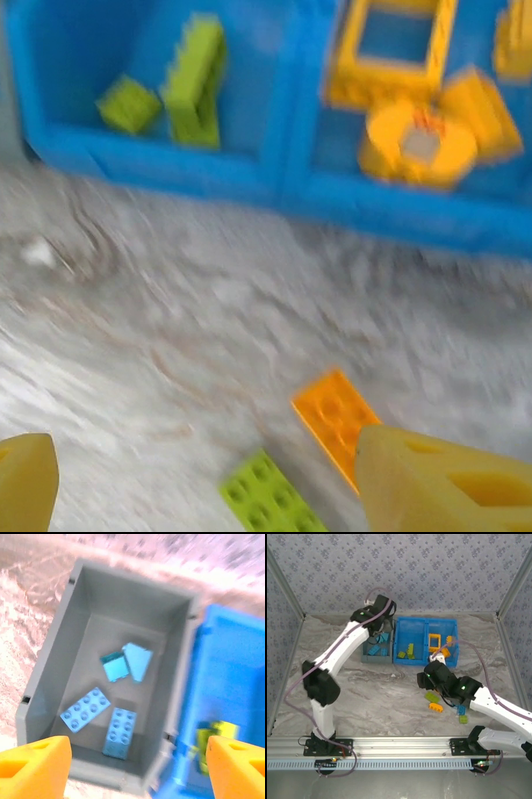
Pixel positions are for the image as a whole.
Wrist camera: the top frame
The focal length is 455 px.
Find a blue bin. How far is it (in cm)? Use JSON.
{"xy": [176, 157], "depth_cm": 25.3}
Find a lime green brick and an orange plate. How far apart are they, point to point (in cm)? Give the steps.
Lime green brick: pixel (280, 506), depth ≈ 22.5 cm
Orange plate: pixel (338, 413), depth ≈ 23.3 cm
Difference across the image ≈ 5.4 cm
Depth difference = 23.3 − 22.5 = 0.8 cm
Distance = √(difference across the image² + depth difference²) = √(5.4² + 0.8²) = 5.5 cm
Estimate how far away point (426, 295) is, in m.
0.268
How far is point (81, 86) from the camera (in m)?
0.289
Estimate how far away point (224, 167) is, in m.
0.248
